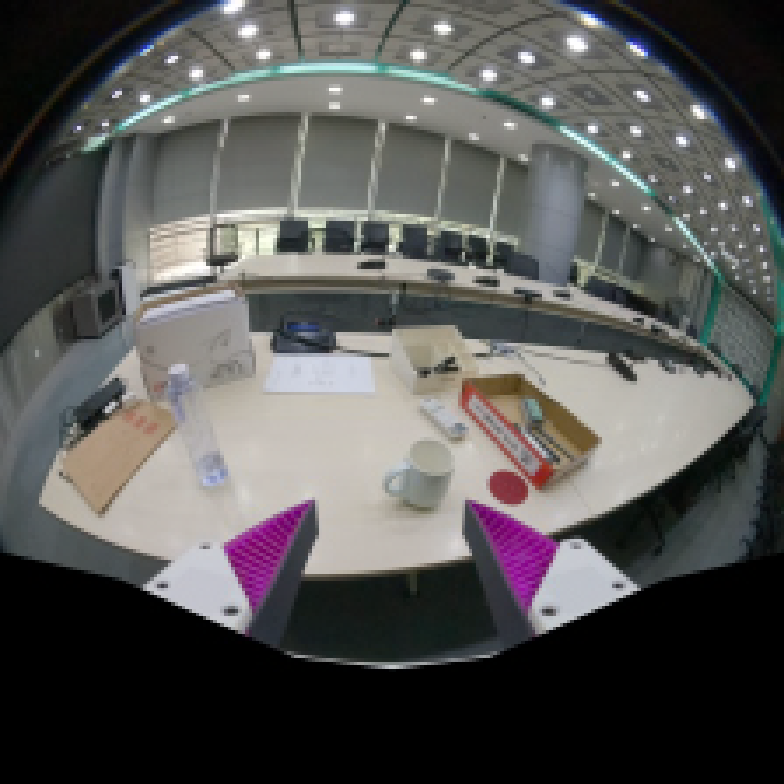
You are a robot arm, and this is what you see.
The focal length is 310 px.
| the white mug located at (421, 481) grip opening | 10.6 centimeters. |
